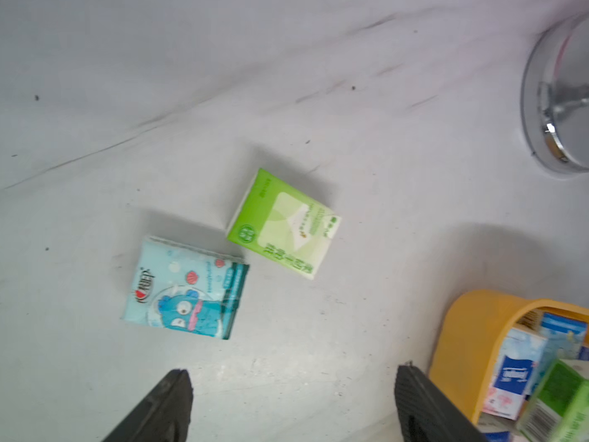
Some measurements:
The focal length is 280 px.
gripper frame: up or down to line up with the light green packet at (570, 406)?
The gripper should go down.
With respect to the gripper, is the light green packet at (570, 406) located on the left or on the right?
Easy: right.
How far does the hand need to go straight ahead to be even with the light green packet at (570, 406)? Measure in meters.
0.08 m in the pointing direction.
